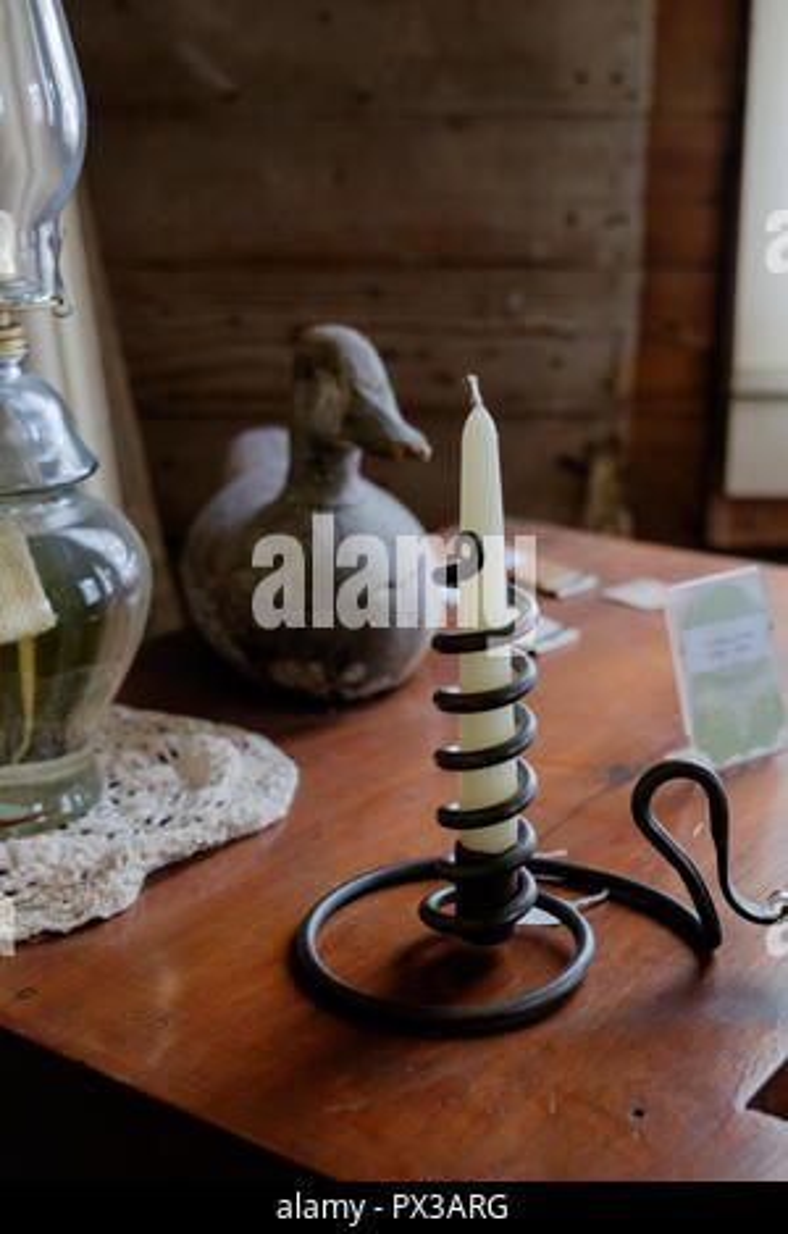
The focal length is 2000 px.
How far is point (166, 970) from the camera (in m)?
0.805
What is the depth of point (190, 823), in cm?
90.5
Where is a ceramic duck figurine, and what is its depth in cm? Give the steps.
Location: (290, 508)
Endpoints: (284, 686), (342, 326)
Size in pixels = √((342 − 284)² + (686 − 326)²) = 365 px
Physical size ≈ 19.1 cm
Depth = focal length × physical size ÷ size in pixels = 2000 × 19.1 ÷ 365 = 104.7 cm
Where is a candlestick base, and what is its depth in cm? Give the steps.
Location: (484, 1009)
Endpoints: (300, 972), (694, 914)
Size in pixels = √((694 − 300)² + (972 − 914)²) = 398 px
Physical size ≈ 15.4 cm
Depth = focal length × physical size ÷ size in pixels = 2000 × 15.4 ÷ 398 = 77.4 cm
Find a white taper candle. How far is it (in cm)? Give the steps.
Location: (487, 618)
Endpoints: (471, 376), (487, 849)
Size in pixels = √((487 − 471)² + (849 − 376)²) = 473 px
Physical size ≈ 17.8 cm
Depth = focal length × physical size ÷ size in pixels = 2000 × 17.8 ÷ 473 = 75.3 cm
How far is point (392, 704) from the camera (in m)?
1.064
